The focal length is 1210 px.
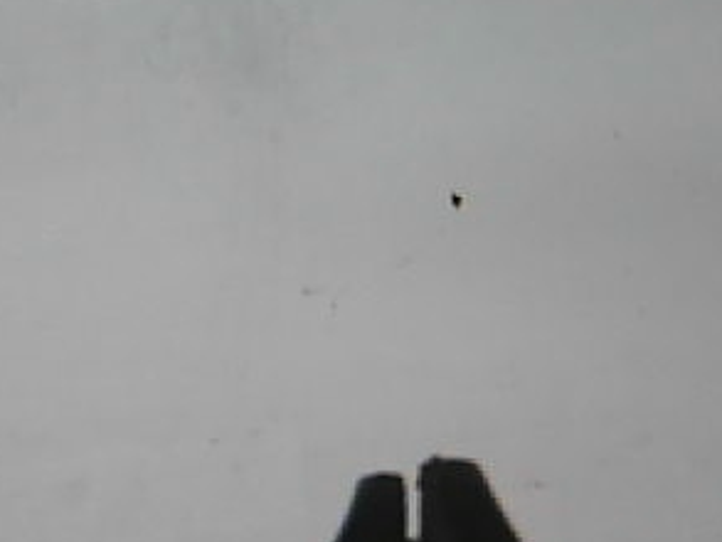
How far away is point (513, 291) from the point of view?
37.9 centimetres

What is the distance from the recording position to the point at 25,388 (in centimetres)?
37.7

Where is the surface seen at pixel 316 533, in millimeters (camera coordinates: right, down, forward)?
(-12, 73, 344)

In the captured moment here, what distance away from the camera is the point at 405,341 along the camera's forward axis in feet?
1.226

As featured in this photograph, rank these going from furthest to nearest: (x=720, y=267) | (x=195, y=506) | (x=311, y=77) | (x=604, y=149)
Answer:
(x=311, y=77), (x=604, y=149), (x=720, y=267), (x=195, y=506)

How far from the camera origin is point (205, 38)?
0.451m

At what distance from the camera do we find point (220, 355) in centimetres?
37.7

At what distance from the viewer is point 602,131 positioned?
1.345 ft

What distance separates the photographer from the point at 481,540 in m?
0.097

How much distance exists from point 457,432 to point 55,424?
0.120 metres

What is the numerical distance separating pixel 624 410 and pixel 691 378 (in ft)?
0.075

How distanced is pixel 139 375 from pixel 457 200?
0.384 feet

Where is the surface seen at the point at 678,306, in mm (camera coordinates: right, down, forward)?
(98, 11, 371)

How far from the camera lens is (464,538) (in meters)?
0.097

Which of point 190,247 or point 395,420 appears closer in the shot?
point 395,420

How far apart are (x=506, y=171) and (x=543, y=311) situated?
0.183 ft

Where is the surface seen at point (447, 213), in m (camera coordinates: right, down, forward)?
(0.028, -0.019, 0.398)

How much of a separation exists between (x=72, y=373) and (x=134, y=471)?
0.132 ft

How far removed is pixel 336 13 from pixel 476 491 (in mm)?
364

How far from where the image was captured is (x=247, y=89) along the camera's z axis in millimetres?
435

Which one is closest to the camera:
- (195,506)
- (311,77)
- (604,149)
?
(195,506)

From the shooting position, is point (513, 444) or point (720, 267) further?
point (720, 267)
